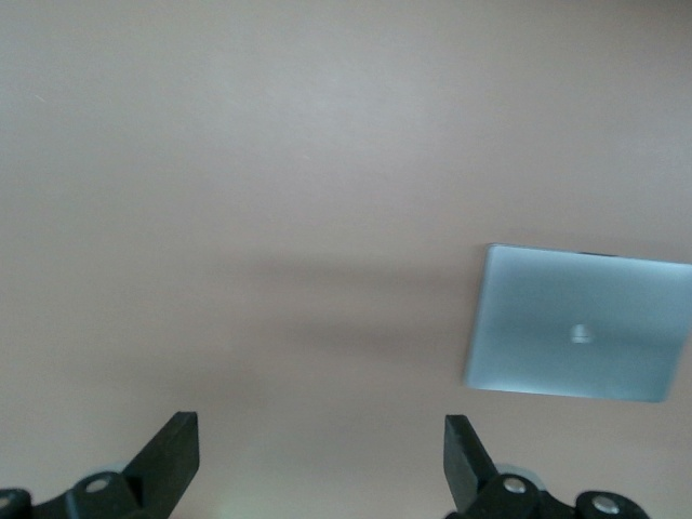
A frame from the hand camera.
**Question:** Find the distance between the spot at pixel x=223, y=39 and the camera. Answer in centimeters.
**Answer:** 49.6 centimeters

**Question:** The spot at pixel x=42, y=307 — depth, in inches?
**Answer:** 21.9 inches

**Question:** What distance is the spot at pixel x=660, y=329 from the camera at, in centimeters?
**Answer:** 58.8 centimeters

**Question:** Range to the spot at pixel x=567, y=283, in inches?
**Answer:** 22.4 inches

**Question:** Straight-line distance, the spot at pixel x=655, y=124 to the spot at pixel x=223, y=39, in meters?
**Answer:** 0.552 meters

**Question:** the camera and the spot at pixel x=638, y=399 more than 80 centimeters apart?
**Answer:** no

